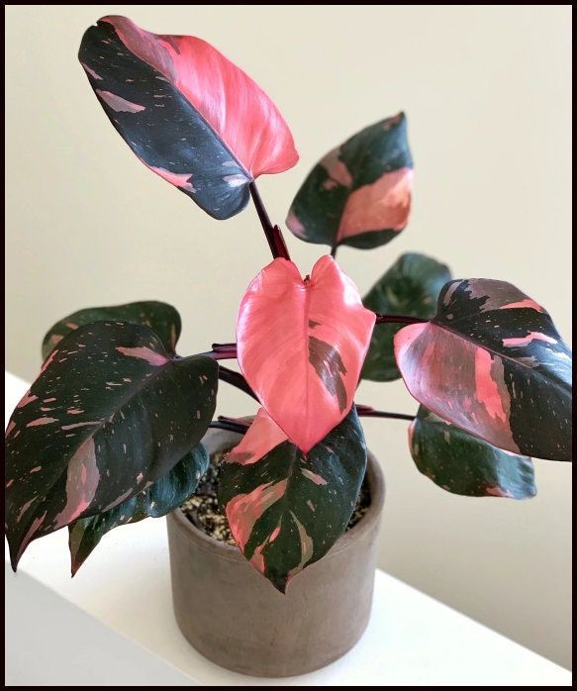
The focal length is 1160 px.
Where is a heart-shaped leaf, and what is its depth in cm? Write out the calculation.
Pixel: (101, 427)
Opposite edges: (6, 518), (202, 355)
Apparent size = √((202 − 6)² + (518 − 355)²) = 255 px
True size ≈ 13.7 cm
Depth = focal length × true size ÷ apparent size = 1160 × 13.7 ÷ 255 = 62.3 cm
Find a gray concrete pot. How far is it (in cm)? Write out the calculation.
Pixel: (264, 612)
Opposite edges: (173, 600), (371, 588)
Apparent size = √((371 − 173)² + (600 − 588)²) = 198 px
True size ≈ 13.1 cm
Depth = focal length × true size ÷ apparent size = 1160 × 13.1 ÷ 198 = 76.7 cm
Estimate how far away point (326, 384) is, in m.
0.582
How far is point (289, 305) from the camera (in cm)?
61.8
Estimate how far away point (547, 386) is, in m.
0.611
